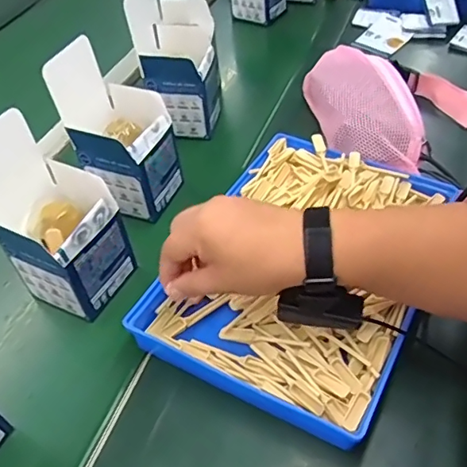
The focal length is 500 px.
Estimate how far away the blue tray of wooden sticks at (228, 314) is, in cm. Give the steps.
Edges: (422, 175), (296, 427)
Real size ≈ 29.0 cm
Apparent size = √((422 - 296)² + (427 - 175)²) = 282 px
Distance from the camera = focal length · real size / apparent size = 500 · 29.0 / 282 = 51.4 cm
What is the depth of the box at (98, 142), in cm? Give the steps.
Edges: (55, 54), (176, 193)
Real size ≈ 20.8 cm
Apparent size = √((176 - 55)² + (193 - 54)²) = 184 px
Distance from the camera = focal length · real size / apparent size = 500 · 20.8 / 184 = 56.5 cm
